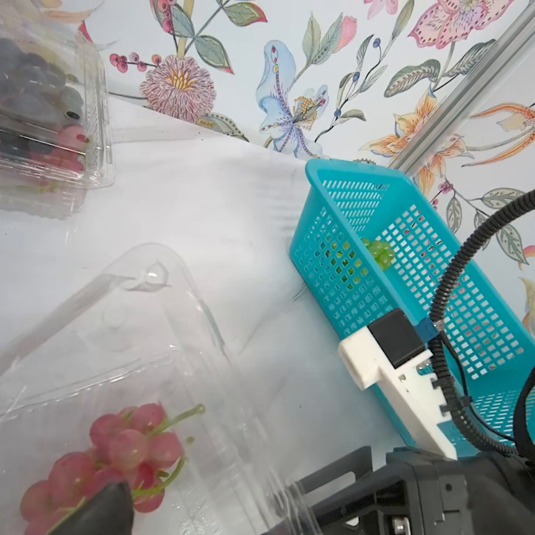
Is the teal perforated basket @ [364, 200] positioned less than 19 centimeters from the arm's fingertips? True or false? false
